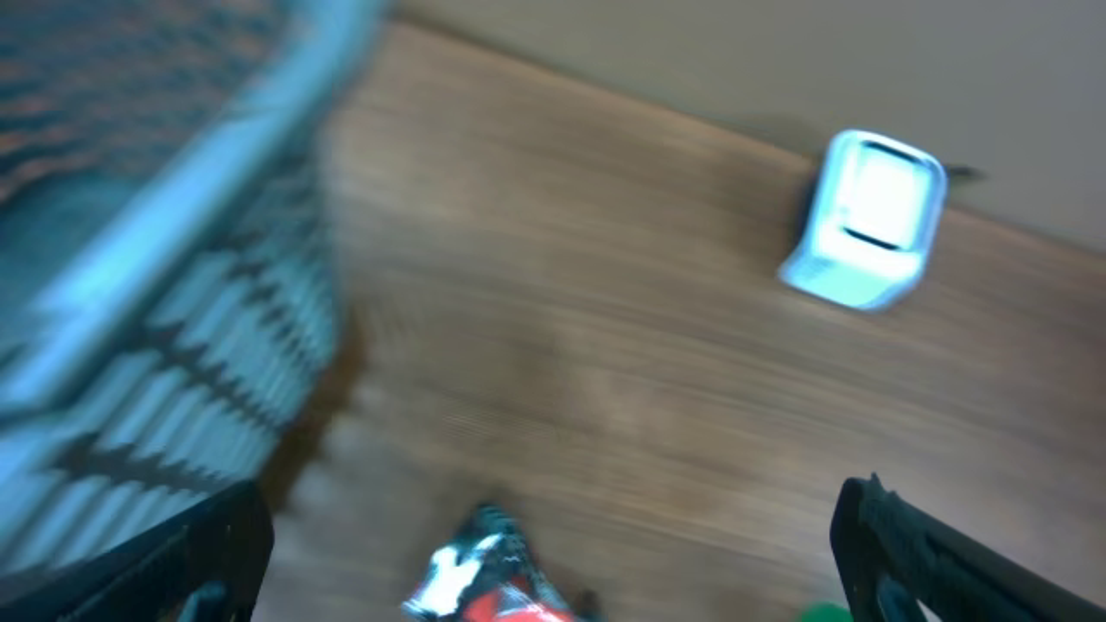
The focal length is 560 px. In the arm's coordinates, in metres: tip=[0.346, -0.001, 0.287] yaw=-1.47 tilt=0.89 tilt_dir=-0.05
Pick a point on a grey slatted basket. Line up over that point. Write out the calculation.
Grey slatted basket: pixel (140, 389)
Going straight down, the gripper lands at: (468, 545)
Error right in the image ~ -0.108 m
Error up in the image ~ 0.036 m
Image right, in the arm's axes = (cos(yaw), sin(yaw)) = (cos(-1.47), sin(-1.47)) = (0.101, -0.995)
Image up, in the arm's axes = (-sin(yaw), cos(yaw)) = (0.995, 0.101)
Move = error right * image right + error up * image up = -0.108 * (0.101, -0.995) + 0.036 * (0.995, 0.101) = (0.025, 0.111) m
Target = tip + move = (0.346, -0.001) + (0.025, 0.111) = (0.371, 0.110) m
Distance to move = sqrt(0.025**2 + 0.111**2) = 0.114 m
Lined up already (within 0.02 m)? 0.114 >= 0.02, so no
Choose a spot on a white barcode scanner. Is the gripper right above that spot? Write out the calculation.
White barcode scanner: pixel (858, 258)
Going straight down, the gripper lands at: (468, 545)
Error right in the image ~ 0.293 m
Error up in the image ~ 0.216 m
Image right, in the arm's axes = (cos(yaw), sin(yaw)) = (cos(-1.47), sin(-1.47)) = (0.101, -0.995)
Image up, in the arm's axes = (-sin(yaw), cos(yaw)) = (0.995, 0.101)
Move = error right * image right + error up * image up = 0.293 * (0.101, -0.995) + 0.216 * (0.995, 0.101) = (0.245, -0.270) m
Target = tip + move = (0.346, -0.001) + (0.245, -0.270) = (0.591, -0.271) m
Distance to move = sqrt(0.245**2 + (-0.270)**2) = 0.365 m
Lined up (within 0.02 m)? 0.365 >= 0.02, so no
